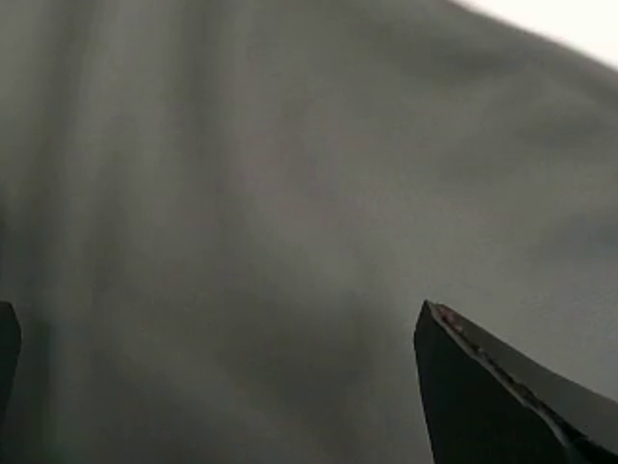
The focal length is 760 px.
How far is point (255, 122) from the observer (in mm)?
180

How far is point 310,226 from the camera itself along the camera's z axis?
7.16 inches

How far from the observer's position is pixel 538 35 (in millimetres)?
188

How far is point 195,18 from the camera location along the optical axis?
17.8cm

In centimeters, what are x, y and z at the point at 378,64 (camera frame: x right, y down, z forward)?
(1.6, -4.0, 18.3)

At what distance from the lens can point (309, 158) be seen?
0.18m

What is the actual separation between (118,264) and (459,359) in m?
0.09

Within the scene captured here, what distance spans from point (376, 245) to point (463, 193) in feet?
0.08

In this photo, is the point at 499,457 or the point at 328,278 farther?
the point at 328,278

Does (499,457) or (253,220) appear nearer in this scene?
(499,457)

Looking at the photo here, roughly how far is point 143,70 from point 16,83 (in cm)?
3.0

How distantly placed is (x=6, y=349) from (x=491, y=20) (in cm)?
13.4

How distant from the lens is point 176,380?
0.18m

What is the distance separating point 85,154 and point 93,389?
0.06m

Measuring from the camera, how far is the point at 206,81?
17.8 centimetres

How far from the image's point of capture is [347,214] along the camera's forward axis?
0.600 ft

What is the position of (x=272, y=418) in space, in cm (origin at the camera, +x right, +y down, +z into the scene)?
(-0.9, 4.5, 18.2)

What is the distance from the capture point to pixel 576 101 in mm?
189

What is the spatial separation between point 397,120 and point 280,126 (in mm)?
28

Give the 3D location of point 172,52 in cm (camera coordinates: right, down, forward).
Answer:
(-3.3, -4.2, 17.7)

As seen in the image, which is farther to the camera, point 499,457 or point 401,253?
point 401,253
